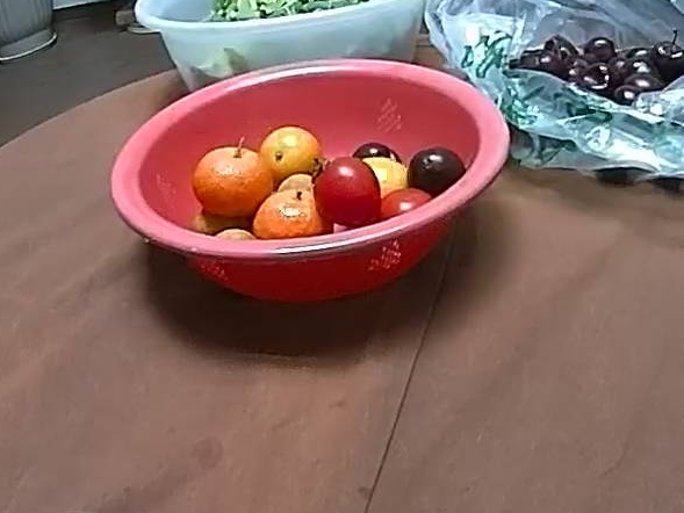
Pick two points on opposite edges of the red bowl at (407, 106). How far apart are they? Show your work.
Physical span ≈ 17.9 cm
Opposite edges: (119, 212), (507, 151)
Span in pixels = √((507 - 119)² + (212 - 151)²) = 393 px
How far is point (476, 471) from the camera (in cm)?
26.0
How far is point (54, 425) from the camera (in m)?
0.281
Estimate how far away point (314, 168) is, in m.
0.397
